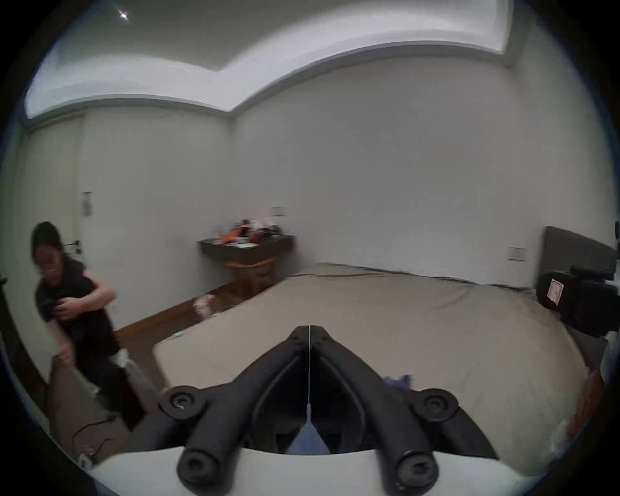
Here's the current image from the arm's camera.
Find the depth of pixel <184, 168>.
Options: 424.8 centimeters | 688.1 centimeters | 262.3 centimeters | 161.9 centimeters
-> 161.9 centimeters
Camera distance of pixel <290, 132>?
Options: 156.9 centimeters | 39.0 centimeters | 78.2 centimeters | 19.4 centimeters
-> 156.9 centimeters
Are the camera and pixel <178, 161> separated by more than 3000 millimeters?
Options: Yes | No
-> No
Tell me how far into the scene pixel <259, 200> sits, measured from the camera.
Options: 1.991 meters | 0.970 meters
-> 1.991 meters
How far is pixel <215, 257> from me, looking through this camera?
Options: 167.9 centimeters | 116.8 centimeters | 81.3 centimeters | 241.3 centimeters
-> 167.9 centimeters
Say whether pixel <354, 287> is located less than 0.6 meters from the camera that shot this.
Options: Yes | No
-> No
